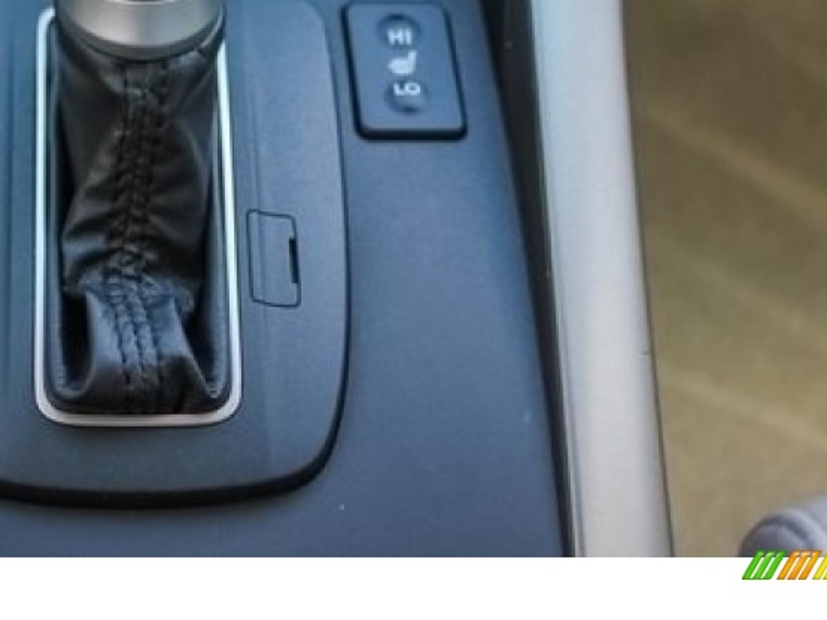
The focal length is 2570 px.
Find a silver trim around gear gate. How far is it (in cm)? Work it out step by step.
Pixel: (43, 258)
Edges: (49, 8), (152, 426)
Span in pixels = sqrt((152 - 49)^2 + (426 - 8)^2) = 431 px
Physical span: about 10.8 cm
Distance from the camera = focal length * physical span / span in pixels = 2570 * 10.8 / 431 = 64.4 cm
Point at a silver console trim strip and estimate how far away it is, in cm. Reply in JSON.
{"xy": [583, 39], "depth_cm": 66.1}
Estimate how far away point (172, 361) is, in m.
0.61
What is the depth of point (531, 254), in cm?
65.6
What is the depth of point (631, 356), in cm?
63.5
